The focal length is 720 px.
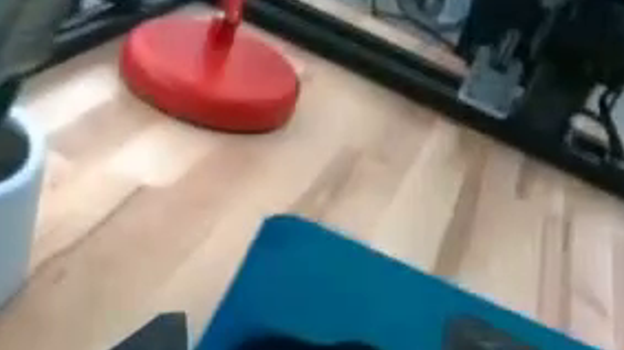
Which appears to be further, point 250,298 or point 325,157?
point 325,157

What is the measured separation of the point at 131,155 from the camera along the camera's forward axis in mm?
505

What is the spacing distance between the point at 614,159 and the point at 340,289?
0.470m

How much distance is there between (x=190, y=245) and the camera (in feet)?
1.459

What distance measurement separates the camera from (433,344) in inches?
14.58

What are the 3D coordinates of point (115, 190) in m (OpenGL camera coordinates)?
(-0.130, -0.010, -0.463)

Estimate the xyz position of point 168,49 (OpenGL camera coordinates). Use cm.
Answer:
(-12.0, 10.4, -59.2)

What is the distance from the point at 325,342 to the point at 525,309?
204mm

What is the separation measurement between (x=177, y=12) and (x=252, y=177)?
0.264 m

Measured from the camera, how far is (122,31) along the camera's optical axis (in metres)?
0.651

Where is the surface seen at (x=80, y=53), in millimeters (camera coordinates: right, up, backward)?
(-199, 104, -604)

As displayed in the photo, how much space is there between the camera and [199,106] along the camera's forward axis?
556 millimetres

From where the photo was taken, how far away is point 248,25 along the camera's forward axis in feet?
2.551

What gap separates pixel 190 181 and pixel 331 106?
22.3cm

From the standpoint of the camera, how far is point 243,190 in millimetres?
516

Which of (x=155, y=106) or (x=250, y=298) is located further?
(x=155, y=106)

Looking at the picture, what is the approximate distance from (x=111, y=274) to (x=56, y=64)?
248 millimetres

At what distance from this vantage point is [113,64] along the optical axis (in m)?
0.609

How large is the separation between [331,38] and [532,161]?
0.239 m

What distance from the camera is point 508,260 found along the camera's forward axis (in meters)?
0.560
